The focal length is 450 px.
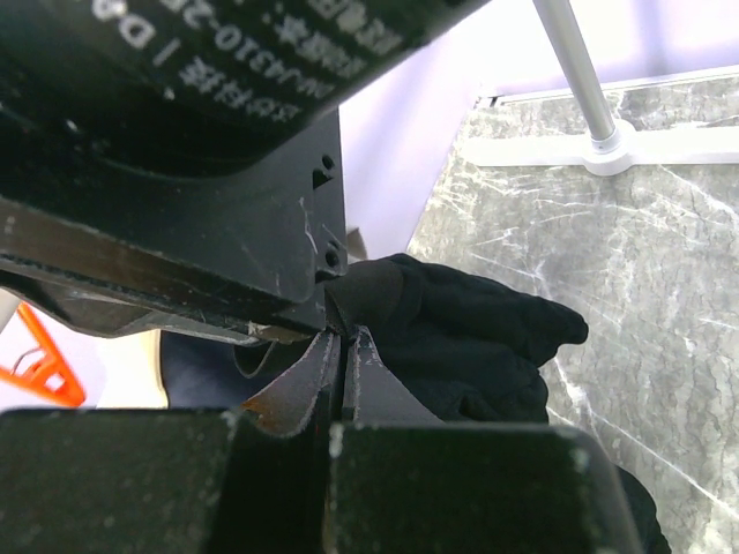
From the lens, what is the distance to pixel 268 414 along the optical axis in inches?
2.94

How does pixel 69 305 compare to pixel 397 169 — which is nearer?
pixel 69 305

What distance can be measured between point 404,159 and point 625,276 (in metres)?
0.318

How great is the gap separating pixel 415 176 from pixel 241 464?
2.071ft

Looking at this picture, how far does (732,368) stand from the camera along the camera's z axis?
36.2 cm

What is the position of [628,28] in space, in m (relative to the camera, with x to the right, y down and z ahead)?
(0.307, -0.296, 0.525)

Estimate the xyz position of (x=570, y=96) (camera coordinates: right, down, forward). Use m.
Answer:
(0.265, -0.239, 0.584)

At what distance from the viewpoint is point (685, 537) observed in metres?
0.336

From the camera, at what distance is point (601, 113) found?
45.5cm

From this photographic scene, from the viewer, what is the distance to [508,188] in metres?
0.577

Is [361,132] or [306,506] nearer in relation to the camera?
[306,506]

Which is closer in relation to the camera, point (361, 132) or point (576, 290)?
point (576, 290)

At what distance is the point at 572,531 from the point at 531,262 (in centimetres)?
51.5

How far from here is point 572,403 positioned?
423mm

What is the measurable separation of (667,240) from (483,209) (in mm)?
215

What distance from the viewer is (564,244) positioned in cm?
49.8

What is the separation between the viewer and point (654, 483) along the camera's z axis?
1.183ft
